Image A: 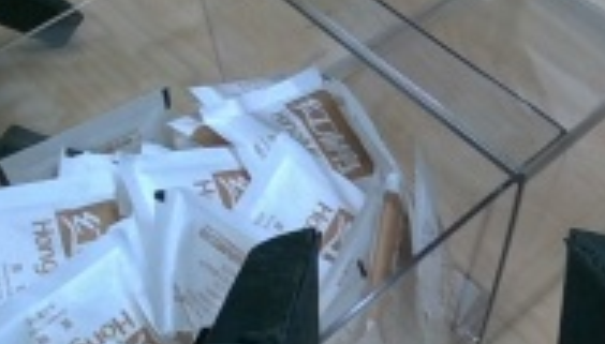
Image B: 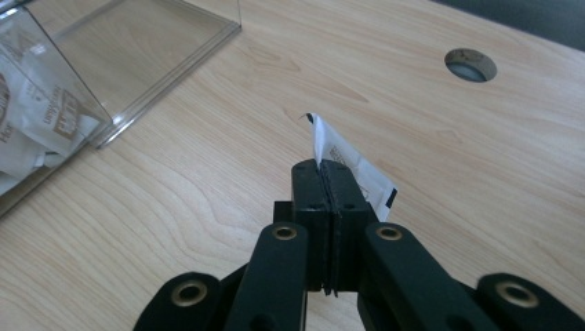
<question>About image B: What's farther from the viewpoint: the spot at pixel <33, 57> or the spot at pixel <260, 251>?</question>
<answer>The spot at pixel <33, 57></answer>
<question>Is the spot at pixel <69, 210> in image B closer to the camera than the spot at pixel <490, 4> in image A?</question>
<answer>Yes</answer>
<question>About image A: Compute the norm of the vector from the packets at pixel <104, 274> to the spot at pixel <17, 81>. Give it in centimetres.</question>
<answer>8.0 cm</answer>
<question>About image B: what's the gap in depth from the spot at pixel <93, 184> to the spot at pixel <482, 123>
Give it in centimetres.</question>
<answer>3.4 cm</answer>
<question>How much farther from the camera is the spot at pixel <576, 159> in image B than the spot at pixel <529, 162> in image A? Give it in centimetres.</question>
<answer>6.4 cm</answer>
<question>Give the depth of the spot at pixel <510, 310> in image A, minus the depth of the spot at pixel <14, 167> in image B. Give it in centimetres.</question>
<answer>5.8 cm</answer>
